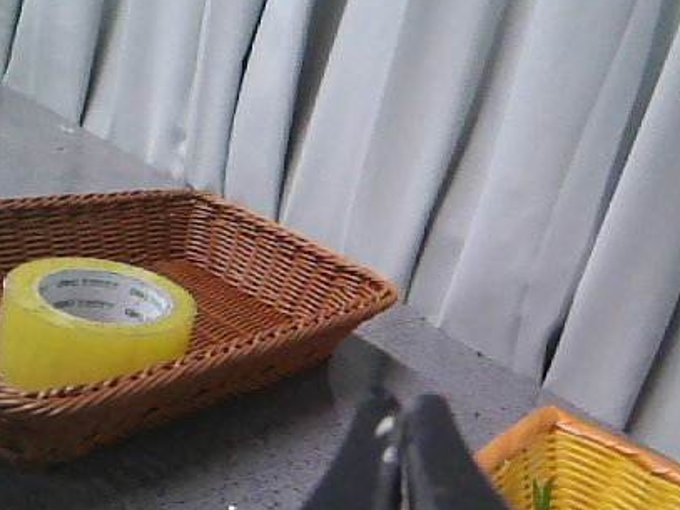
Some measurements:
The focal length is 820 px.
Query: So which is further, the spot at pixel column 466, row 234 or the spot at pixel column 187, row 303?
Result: the spot at pixel column 466, row 234
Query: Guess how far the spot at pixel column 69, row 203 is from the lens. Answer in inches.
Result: around 25.2 inches
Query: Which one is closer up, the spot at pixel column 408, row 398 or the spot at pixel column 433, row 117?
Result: the spot at pixel column 408, row 398
